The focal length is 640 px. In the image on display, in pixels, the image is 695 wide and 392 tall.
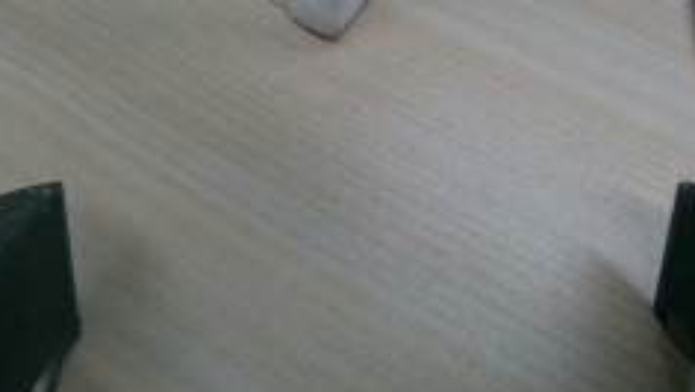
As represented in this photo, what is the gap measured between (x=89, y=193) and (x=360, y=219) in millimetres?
46

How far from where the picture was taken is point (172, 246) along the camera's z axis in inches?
4.04

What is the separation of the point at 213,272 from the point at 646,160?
0.076 meters

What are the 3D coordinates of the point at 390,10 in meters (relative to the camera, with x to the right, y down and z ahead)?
(0.008, -0.037, 0.125)

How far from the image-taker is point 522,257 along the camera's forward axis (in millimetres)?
105

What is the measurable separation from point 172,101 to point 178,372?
48 millimetres

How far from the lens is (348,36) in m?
0.122

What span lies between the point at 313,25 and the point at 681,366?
8.4 centimetres

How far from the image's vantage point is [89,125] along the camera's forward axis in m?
0.111

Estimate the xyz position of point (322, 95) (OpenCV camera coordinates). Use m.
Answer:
(-0.005, -0.018, 0.116)

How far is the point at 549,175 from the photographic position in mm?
112

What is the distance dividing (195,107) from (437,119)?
4.3 centimetres

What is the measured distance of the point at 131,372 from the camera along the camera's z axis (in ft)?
0.309

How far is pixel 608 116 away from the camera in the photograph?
0.384ft

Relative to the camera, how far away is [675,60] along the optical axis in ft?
0.404

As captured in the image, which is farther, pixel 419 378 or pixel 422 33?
pixel 422 33

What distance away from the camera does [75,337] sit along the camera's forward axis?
0.092 m

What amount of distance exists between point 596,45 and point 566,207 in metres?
0.036

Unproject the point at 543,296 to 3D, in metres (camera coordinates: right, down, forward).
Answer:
(0.030, 0.015, 0.103)

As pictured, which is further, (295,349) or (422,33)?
(422,33)
